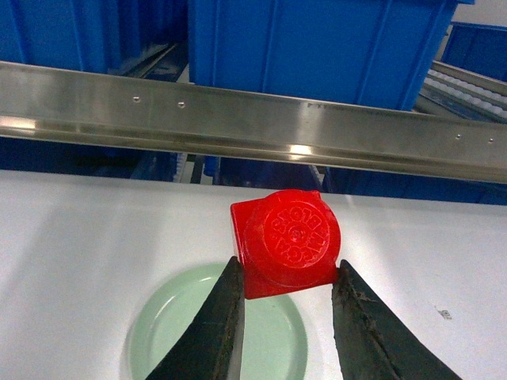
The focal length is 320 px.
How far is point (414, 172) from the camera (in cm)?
52.3
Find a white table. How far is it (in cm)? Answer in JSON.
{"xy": [79, 237], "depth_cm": 42.2}
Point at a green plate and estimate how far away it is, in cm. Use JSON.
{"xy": [268, 338], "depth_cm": 35.1}
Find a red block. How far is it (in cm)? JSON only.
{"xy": [287, 244], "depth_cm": 9.3}
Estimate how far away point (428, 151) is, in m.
0.49
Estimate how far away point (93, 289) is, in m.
0.37
